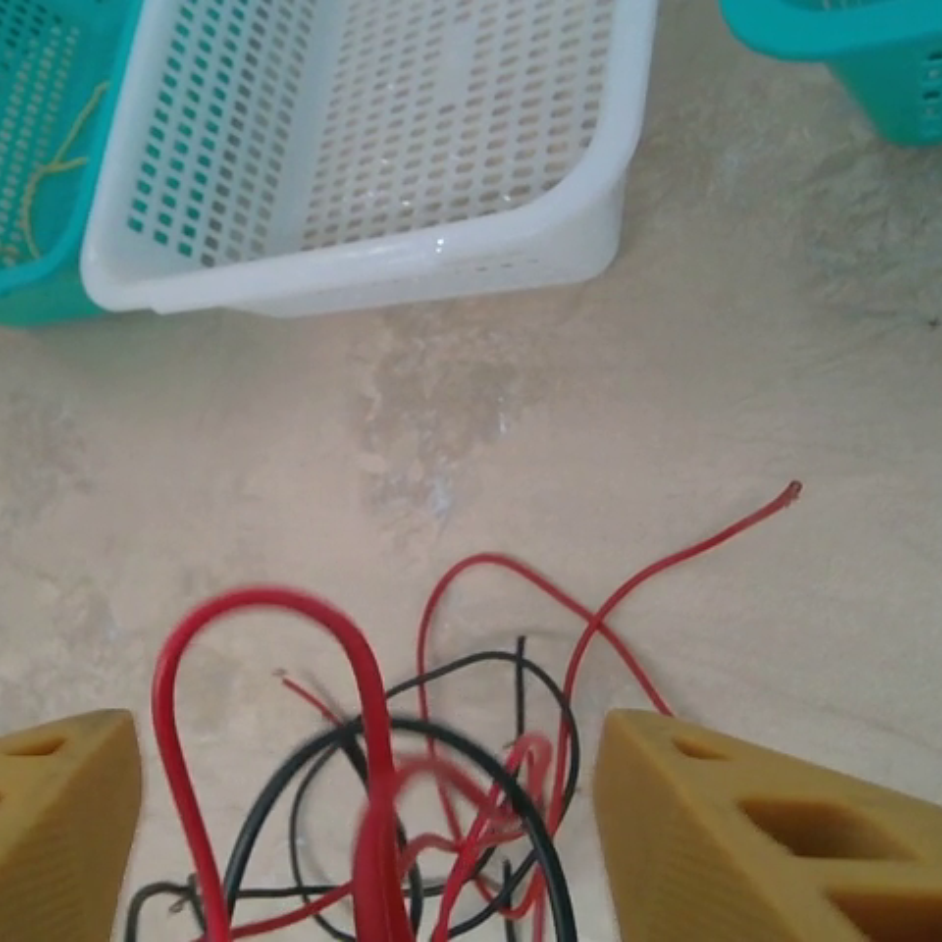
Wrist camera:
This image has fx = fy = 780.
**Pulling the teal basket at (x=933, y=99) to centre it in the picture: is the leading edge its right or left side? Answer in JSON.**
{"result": "left"}

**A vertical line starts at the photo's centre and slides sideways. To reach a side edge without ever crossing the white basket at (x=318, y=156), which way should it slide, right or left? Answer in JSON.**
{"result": "right"}

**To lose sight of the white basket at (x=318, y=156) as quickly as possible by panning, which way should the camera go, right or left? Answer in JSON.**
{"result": "right"}

